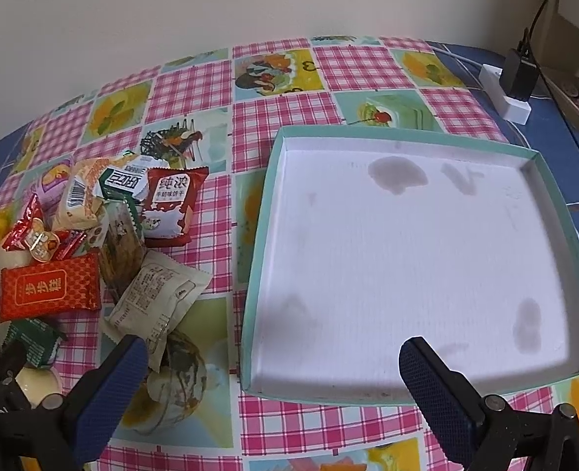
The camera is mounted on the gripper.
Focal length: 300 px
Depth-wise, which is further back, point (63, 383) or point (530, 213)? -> point (530, 213)
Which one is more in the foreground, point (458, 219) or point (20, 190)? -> point (458, 219)
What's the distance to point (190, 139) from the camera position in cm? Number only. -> 32.7
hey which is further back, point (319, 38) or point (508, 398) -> point (319, 38)
